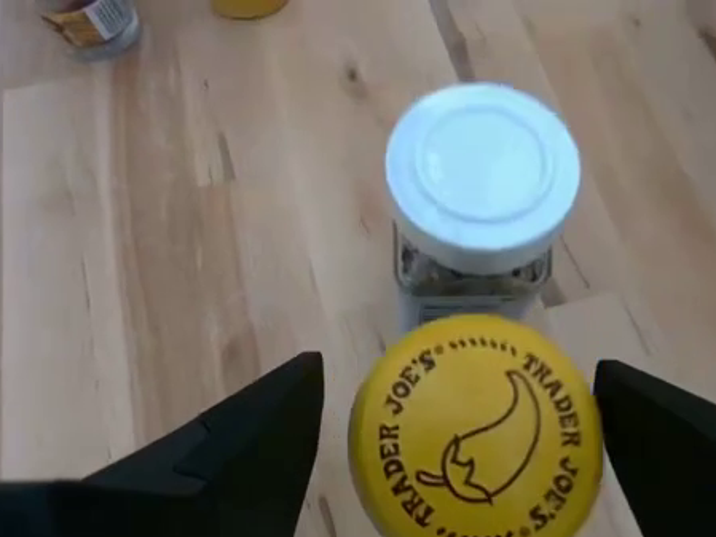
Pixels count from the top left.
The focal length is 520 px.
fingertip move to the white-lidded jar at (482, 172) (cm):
0 right, then 4 up, then 2 forward
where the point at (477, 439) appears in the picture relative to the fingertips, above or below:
below
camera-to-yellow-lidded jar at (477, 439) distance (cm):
9
